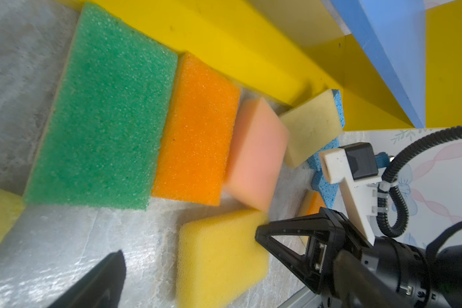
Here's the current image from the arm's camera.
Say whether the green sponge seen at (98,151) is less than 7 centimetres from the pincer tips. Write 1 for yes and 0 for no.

0

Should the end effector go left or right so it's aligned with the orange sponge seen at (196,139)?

With the gripper as reference, the orange sponge seen at (196,139) sits to the left.

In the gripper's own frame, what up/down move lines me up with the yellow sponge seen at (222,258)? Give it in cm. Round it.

The gripper's vertical error to the yellow sponge seen at (222,258), expressed in its own frame, is 10 centimetres down.

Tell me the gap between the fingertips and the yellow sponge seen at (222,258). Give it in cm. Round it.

The gap from the gripper tips to the yellow sponge seen at (222,258) is around 12 centimetres.

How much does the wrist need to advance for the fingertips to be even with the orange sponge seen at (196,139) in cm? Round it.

The gripper's remaining advance to be level with the orange sponge seen at (196,139) is 11 centimetres.

